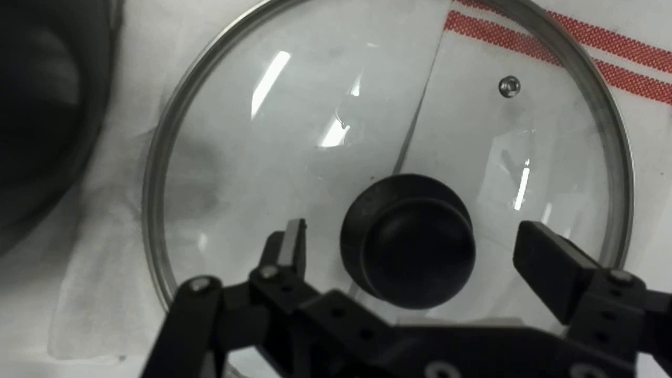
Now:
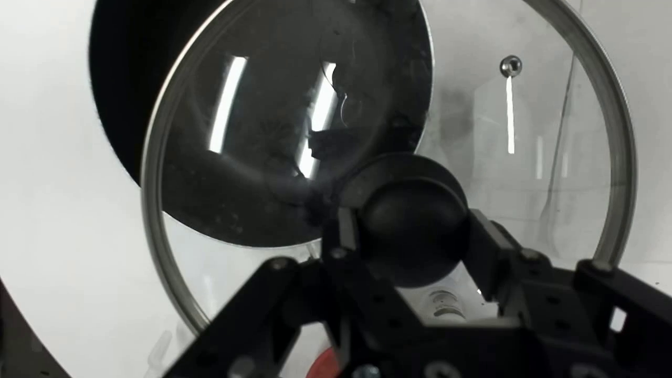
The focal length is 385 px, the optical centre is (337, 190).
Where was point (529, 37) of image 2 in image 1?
[342, 87]
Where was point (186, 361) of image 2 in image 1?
on the gripper
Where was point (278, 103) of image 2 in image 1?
out of view
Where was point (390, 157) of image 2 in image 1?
moved
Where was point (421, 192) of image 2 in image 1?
moved
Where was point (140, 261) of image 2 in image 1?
out of view
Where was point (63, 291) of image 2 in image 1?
out of view
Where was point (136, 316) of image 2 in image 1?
out of view
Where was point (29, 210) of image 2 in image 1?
out of view
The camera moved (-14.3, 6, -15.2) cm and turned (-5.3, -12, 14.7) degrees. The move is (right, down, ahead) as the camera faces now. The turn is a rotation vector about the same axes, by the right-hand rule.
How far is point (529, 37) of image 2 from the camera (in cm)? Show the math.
Same point in image 1: (342, 87)
Lens distortion: small
Without the rotation = (342, 87) rotated by (5.3, 12, -14.7) degrees = (392, 37)
Parallax in x = 392 - 529 = -137 px
Pixels from centre = 392 - 337 = 55 px
Depth = (focal length * move right - pixels from centre * move ahead) / parallax = (385 * (-14.3) - 55 * (-15.2)) / (-137) = (-5505.5 - (-836)) / (-137) = -4669.5 / (-137) = 34.1 cm
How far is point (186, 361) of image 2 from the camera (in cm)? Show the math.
Same point in image 1: it moves with the camera, so can't triangulate
Estimated depth: about 8.2 cm
